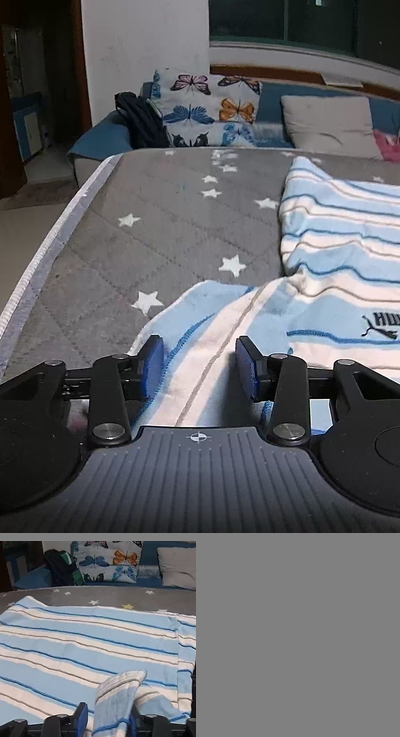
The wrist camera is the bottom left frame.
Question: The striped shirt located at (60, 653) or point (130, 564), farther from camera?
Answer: point (130, 564)

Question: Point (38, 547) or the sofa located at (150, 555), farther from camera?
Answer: point (38, 547)

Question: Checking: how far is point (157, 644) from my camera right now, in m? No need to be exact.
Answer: about 0.29 m

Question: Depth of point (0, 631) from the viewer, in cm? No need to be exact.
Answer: about 37 cm

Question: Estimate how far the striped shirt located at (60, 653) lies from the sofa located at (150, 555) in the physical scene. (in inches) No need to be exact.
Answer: about 65 in

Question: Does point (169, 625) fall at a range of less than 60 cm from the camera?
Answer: yes

